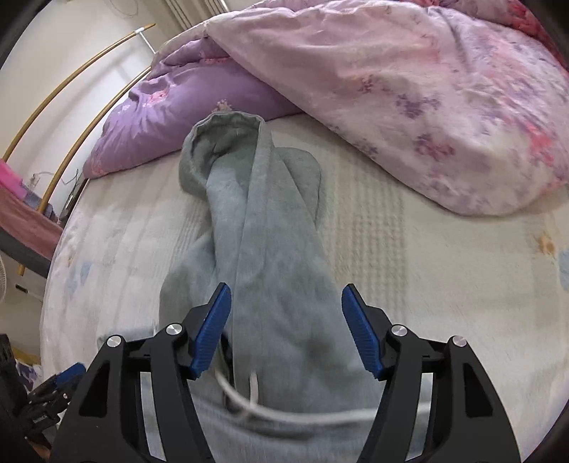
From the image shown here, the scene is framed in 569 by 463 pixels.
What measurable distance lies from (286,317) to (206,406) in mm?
129

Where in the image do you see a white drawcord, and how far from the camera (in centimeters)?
[249,402], 13.3 centimeters

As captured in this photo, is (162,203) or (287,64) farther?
(162,203)

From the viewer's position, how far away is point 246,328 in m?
0.152

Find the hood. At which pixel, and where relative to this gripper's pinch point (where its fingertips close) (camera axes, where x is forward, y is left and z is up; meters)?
[224,142], offset (0.099, 0.069, 0.138)

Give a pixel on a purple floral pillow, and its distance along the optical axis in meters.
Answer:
(178, 103), 0.327 meters

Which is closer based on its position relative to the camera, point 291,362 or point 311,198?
point 291,362

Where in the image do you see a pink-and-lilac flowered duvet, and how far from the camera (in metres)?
(409, 89), 0.159 metres

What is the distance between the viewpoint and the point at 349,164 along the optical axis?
234mm

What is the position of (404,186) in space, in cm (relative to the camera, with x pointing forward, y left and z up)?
(20.2, -12.5, 4.8)

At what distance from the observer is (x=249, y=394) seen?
13.8cm

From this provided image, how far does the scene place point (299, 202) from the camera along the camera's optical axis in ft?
0.711

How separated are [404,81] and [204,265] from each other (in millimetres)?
269

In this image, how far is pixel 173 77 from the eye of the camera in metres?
0.439

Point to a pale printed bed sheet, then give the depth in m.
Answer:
[445, 271], 0.155 m

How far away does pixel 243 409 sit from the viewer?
143mm

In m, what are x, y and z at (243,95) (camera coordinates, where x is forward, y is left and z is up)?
(0.281, 0.062, 0.207)

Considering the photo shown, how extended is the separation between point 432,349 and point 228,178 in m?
0.214

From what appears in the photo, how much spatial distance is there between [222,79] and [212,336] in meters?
0.376

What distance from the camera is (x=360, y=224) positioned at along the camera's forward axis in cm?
20.1

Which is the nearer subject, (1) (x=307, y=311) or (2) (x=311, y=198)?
(1) (x=307, y=311)

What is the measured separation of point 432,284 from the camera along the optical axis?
6.09 inches
